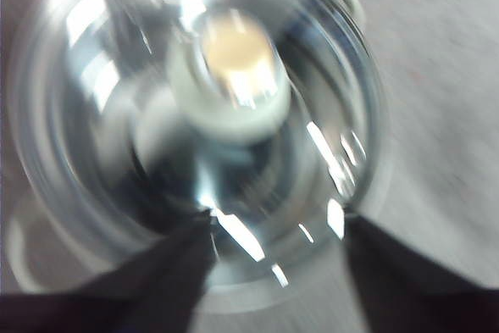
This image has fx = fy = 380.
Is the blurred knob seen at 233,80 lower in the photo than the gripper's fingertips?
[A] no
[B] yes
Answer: [A] no
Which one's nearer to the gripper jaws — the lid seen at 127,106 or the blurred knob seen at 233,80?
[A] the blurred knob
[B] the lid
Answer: [A] the blurred knob
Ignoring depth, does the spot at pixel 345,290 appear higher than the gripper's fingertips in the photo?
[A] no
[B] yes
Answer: [A] no
